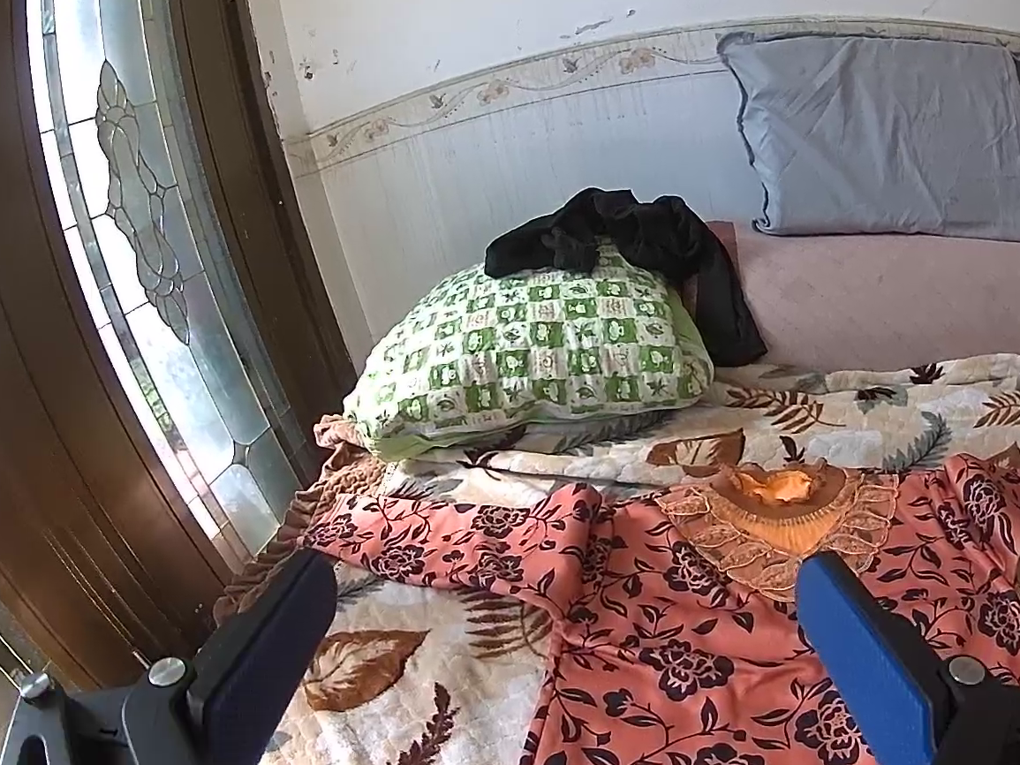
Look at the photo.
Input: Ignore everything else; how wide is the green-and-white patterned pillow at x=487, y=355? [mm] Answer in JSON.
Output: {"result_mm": 217}
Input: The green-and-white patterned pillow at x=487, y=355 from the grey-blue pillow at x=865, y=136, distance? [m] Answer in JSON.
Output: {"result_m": 0.716}
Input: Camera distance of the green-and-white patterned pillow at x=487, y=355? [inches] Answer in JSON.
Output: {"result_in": 28.4}
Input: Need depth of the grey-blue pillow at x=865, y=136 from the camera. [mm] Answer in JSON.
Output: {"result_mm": 726}
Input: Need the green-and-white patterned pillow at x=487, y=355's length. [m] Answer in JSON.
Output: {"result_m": 0.505}
